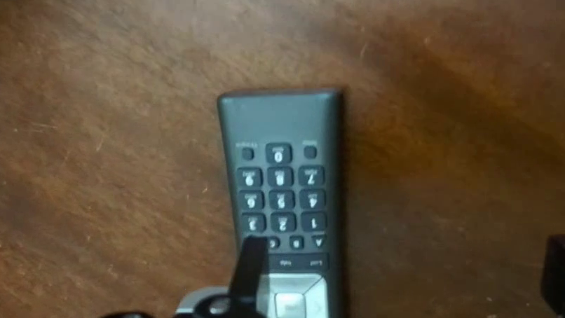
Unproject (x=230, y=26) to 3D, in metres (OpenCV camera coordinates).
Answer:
(-0.022, -0.057, 0.227)

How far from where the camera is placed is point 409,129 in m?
0.223

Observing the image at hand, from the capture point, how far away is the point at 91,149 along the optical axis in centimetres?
25.1

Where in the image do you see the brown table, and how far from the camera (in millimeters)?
[477,169], 223 millimeters

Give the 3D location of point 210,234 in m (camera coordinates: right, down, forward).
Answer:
(-0.035, 0.037, 0.251)

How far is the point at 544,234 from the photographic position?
22.5 centimetres

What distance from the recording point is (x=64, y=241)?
265 millimetres

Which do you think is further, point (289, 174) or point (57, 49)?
point (57, 49)

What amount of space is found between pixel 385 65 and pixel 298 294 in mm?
108

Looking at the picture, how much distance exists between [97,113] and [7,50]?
0.161 feet

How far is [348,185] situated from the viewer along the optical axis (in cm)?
23.3

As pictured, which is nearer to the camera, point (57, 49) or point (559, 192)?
point (559, 192)

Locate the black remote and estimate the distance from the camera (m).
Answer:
(282, 207), 0.221 m

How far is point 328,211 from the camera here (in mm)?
220

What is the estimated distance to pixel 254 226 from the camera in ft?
0.735

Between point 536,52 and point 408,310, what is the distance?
13.1cm

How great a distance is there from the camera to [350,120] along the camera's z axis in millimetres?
227

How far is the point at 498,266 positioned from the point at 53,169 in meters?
0.217
